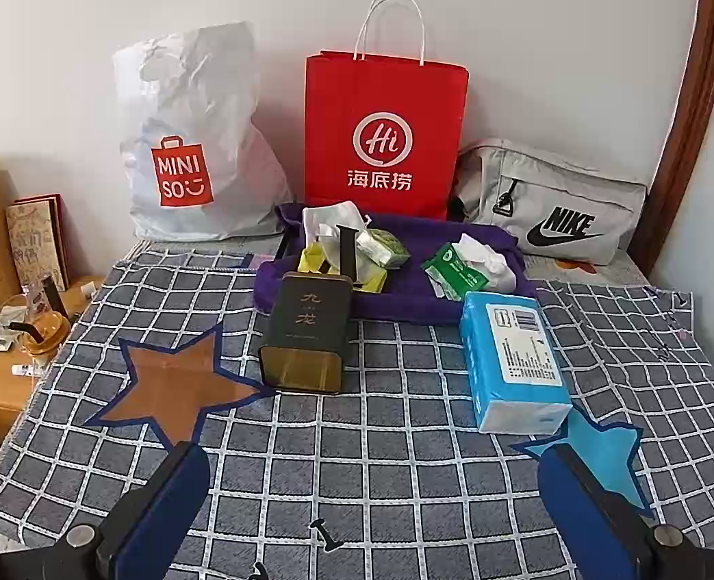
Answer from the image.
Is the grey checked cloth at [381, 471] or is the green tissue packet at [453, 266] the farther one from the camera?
green tissue packet
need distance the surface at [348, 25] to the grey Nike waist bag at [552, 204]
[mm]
440
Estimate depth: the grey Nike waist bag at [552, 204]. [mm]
619
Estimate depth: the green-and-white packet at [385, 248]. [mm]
535
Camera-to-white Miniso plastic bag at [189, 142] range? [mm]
495
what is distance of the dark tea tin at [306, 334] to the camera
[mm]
391
